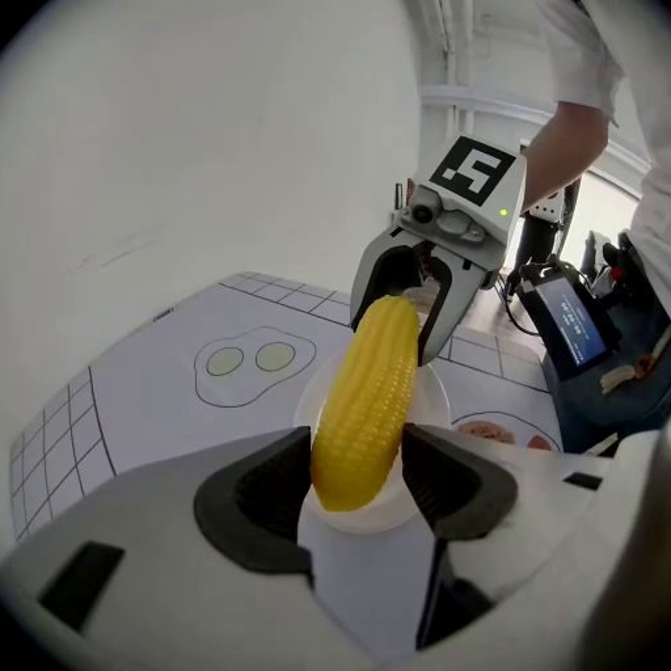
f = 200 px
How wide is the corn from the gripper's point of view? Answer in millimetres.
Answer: 42
